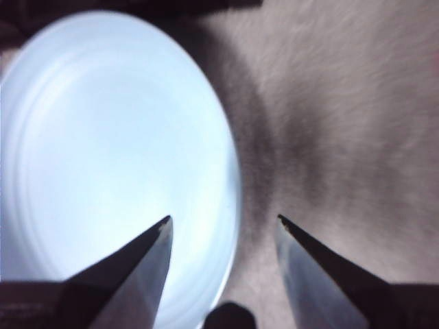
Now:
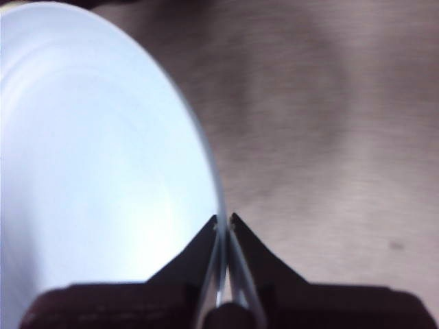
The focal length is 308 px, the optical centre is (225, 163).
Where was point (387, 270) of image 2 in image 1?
out of view
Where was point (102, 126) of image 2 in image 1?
out of view
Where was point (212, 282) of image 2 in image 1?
on the gripper
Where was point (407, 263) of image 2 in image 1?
out of view
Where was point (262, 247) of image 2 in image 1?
on the gripper
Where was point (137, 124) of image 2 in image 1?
out of view
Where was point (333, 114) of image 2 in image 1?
[244, 166]
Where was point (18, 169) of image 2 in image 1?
out of view
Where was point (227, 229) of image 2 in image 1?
on the gripper
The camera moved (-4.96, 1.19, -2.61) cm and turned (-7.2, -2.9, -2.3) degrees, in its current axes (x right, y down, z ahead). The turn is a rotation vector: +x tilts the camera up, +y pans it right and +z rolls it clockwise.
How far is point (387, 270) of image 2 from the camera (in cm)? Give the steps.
In image 1: out of view, so can't triangulate
Depth by eye ≈ 19.6 cm
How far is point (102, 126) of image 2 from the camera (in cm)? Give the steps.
In image 1: out of view, so can't triangulate
Depth by eye ≈ 17.2 cm
